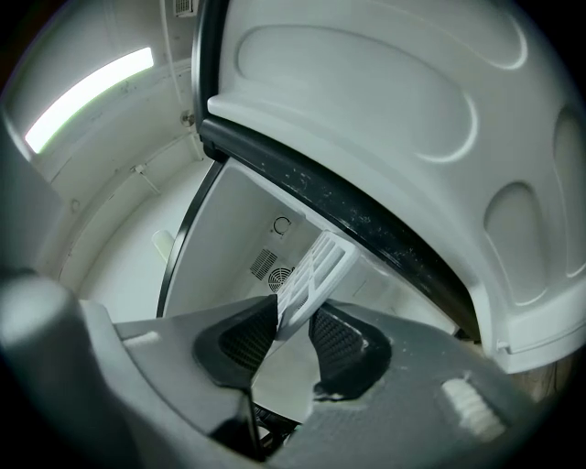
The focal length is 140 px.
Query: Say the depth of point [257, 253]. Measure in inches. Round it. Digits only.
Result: 16
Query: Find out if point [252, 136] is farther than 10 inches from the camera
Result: No.
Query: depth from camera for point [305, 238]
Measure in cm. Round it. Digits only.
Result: 37
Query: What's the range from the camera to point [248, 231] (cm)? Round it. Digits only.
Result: 31
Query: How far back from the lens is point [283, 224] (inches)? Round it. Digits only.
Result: 15
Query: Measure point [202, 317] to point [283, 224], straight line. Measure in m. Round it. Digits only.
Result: 0.33
